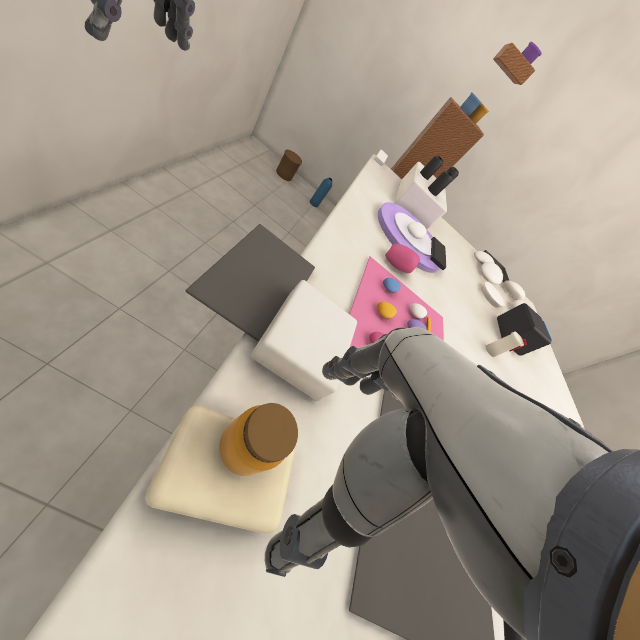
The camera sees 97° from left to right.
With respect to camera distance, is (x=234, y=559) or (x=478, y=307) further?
(x=478, y=307)

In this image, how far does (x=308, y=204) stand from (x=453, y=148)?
117.3 centimetres

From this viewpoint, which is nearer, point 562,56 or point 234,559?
point 234,559

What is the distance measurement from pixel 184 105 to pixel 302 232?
1.001 meters

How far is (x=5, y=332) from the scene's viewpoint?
0.910m

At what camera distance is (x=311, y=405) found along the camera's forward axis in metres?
0.535

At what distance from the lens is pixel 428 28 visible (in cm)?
177.4

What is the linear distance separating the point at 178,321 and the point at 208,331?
134mm

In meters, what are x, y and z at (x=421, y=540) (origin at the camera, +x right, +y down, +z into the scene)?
(0.185, 0.403, 0.510)

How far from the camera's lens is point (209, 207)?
172.5cm

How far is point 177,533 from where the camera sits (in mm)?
339

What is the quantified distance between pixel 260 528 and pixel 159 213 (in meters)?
1.613

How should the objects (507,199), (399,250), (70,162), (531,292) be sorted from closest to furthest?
(399,250)
(70,162)
(507,199)
(531,292)

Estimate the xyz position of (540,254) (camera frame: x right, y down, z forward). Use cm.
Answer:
(191.6, -56.9, 242.8)

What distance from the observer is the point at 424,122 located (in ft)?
6.828

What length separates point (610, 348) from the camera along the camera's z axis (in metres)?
2.794

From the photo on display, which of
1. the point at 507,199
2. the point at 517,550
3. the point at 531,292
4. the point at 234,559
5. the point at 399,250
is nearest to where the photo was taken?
the point at 517,550

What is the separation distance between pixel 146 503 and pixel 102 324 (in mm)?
991

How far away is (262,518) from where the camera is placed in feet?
1.158

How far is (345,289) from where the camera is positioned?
790 mm

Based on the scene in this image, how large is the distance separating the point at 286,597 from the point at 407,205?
1445 millimetres

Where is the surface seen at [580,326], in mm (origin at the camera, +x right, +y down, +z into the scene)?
(2553, 64, 2739)

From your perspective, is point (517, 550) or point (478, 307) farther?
point (478, 307)
